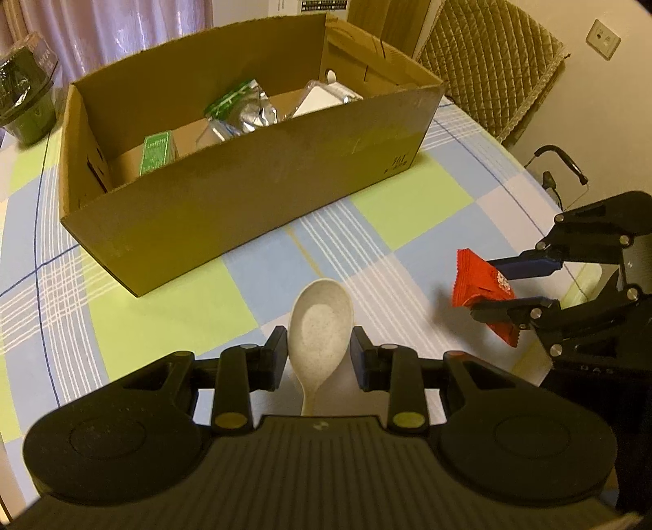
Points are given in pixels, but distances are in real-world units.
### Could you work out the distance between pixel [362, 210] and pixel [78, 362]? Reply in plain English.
It's about 32.7 cm.

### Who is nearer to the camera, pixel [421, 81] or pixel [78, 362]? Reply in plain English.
Pixel [78, 362], it seems.

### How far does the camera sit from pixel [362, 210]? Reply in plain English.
Looks like 32.0 cm.

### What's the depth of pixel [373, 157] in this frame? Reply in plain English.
Close to 28.6 cm.

